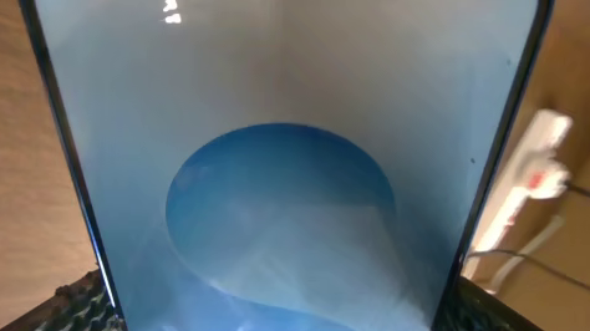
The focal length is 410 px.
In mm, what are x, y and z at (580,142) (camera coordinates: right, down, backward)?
(498, -41, -705)

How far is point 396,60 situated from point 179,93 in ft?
0.12

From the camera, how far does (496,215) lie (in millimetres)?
547

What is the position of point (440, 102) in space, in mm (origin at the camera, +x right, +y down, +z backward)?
(24, -11, -68)

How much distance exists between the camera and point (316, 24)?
0.06 m

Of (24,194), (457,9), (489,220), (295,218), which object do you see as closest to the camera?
(457,9)

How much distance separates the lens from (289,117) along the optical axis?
69 mm

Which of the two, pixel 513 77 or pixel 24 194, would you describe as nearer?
pixel 513 77

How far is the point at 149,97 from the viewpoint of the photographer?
0.07 meters

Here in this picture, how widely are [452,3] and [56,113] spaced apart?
0.07 metres

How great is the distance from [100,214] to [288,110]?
1.66 inches

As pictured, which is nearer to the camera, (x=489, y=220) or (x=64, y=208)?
(x=64, y=208)

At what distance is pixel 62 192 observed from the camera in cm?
19.0

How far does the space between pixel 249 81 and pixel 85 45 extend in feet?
0.09

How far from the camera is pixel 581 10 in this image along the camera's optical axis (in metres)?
0.46

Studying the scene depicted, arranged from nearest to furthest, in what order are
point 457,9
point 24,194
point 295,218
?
point 457,9 < point 295,218 < point 24,194

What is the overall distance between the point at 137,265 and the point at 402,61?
0.214 ft

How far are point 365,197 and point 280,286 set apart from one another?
28mm

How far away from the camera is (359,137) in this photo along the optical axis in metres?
0.07

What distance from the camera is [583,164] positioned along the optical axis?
79.3 centimetres

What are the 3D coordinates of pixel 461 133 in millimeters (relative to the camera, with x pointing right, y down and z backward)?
(29, -6, -71)

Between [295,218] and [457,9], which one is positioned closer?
[457,9]

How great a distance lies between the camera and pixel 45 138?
17.4 cm
